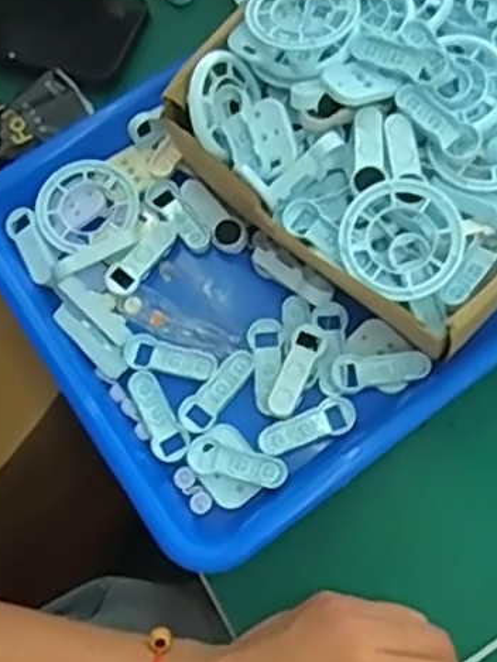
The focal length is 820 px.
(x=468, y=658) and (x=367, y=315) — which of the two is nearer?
(x=468, y=658)

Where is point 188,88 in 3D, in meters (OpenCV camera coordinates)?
(-0.030, -0.119, 0.396)

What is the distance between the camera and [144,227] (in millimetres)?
460

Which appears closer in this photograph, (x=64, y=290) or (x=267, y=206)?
(x=267, y=206)

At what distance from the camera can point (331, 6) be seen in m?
0.407

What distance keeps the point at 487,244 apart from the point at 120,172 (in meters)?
0.212

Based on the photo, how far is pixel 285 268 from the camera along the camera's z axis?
0.437m

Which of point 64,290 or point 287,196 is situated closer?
point 287,196

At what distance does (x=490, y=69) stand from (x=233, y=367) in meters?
0.201

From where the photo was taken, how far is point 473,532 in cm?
41.7

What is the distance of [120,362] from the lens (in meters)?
0.444

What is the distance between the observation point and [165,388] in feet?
1.449

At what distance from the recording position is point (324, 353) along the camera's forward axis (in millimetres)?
430

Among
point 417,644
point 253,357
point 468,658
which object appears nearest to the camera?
point 417,644

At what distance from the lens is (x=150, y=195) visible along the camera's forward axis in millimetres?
471

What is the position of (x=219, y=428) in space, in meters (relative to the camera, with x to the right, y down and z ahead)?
(-0.015, 0.050, 0.429)

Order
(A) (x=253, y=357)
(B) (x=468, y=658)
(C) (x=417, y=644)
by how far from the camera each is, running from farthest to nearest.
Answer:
(A) (x=253, y=357)
(B) (x=468, y=658)
(C) (x=417, y=644)

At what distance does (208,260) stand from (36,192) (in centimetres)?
10.6

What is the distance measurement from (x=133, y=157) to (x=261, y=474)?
0.199 metres

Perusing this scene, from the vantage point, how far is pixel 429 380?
419 mm

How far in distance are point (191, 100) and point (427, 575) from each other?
0.853 ft

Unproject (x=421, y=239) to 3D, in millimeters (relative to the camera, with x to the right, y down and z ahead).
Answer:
(82, -44, 387)

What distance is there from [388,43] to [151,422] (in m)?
0.229
